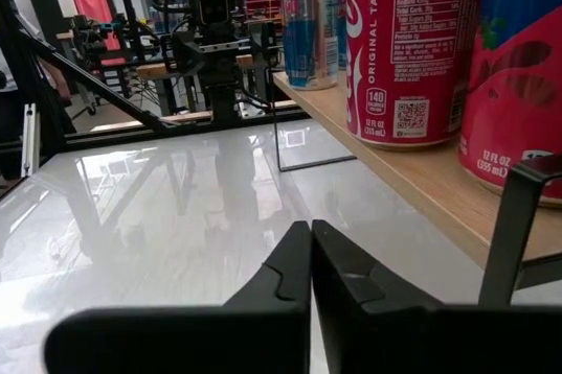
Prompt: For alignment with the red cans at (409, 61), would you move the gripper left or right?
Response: The red cans at (409, 61)? right.

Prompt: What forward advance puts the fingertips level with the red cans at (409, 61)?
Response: Approx. 0.091 metres.

